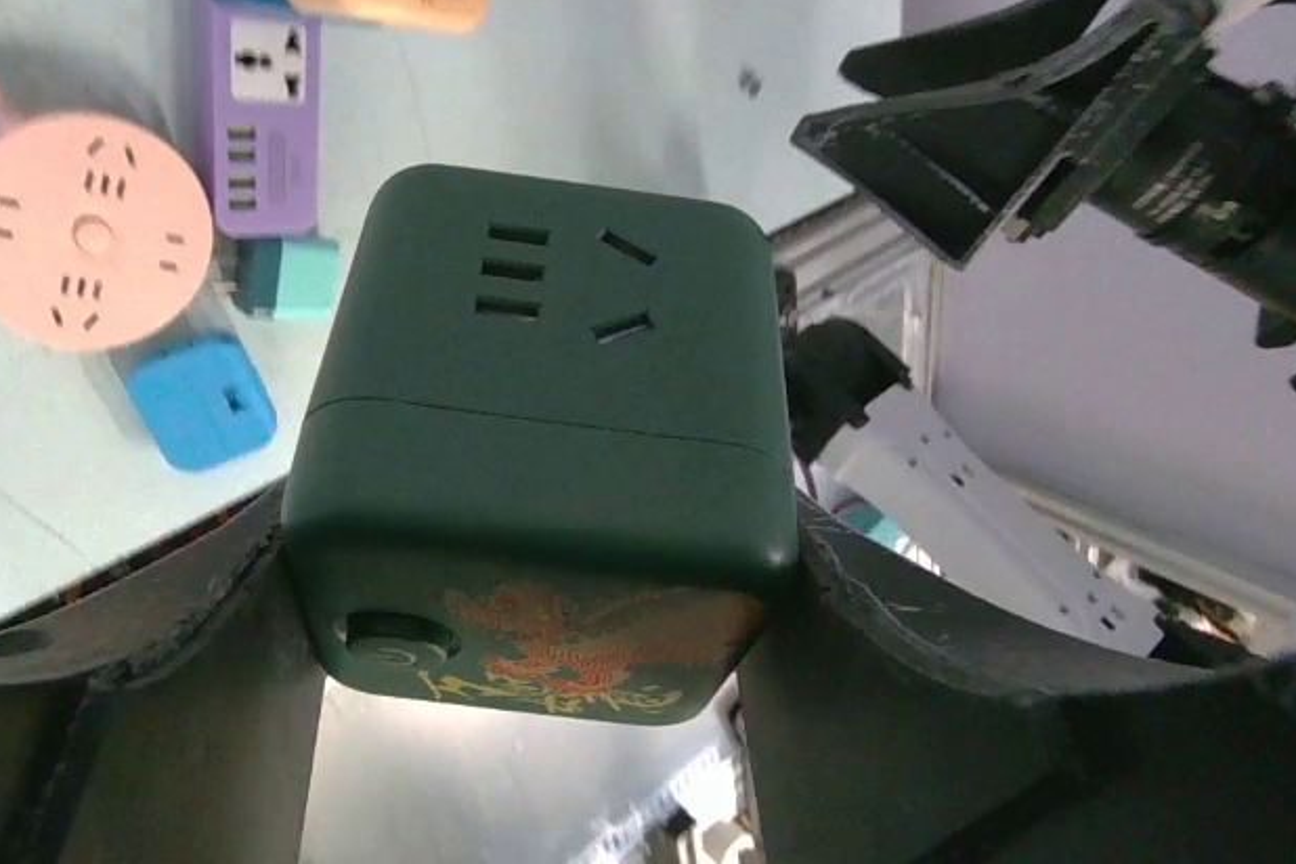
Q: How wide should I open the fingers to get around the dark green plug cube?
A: Best guess: 0.054 metres.
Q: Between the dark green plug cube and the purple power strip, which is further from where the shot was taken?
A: My answer is the purple power strip.
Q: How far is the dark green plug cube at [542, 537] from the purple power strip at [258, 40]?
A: About 0.364 metres, straight-line.
